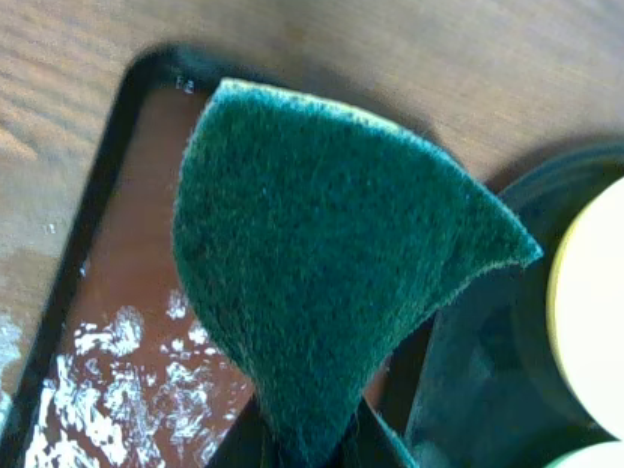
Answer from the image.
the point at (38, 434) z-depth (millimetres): 237
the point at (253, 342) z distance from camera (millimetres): 76
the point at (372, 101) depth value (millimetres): 303
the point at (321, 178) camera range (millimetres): 73
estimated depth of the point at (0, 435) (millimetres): 238
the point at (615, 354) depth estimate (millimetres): 330
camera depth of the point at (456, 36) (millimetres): 321
